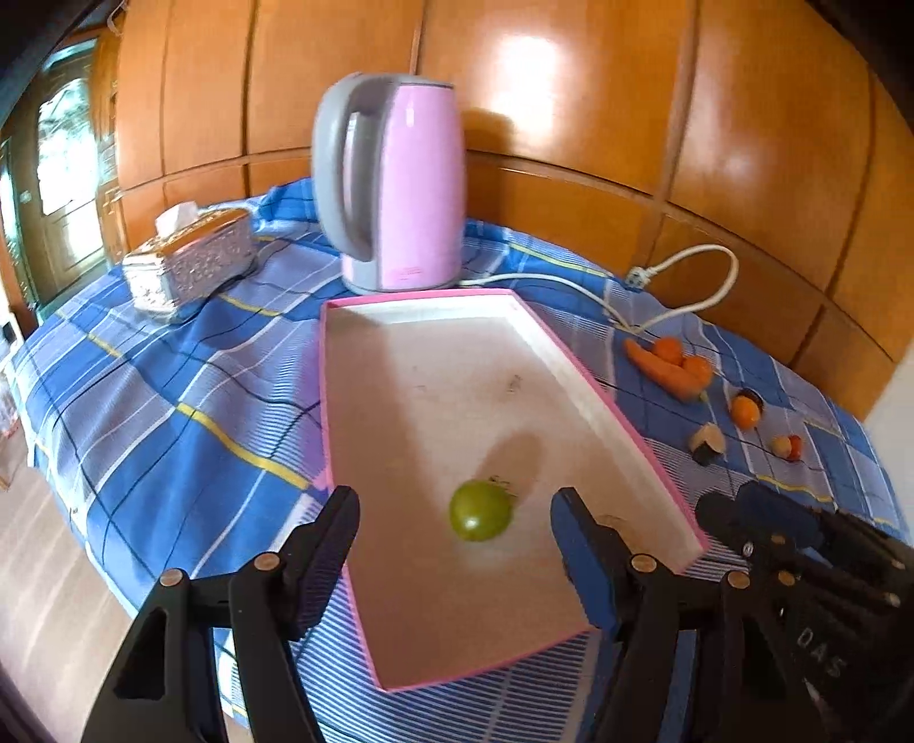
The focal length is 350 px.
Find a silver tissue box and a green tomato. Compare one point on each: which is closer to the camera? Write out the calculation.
Silver tissue box: at (189, 263), depth: about 30.1 cm
Green tomato: at (480, 510), depth: about 16.2 cm
Depths: 16.2 < 30.1
Closer: green tomato
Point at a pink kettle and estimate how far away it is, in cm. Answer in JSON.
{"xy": [395, 178], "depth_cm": 27.2}
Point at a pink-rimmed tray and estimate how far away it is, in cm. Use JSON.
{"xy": [572, 366], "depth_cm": 26.5}
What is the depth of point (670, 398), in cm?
30.5
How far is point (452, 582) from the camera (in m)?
0.159
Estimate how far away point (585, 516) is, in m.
0.095
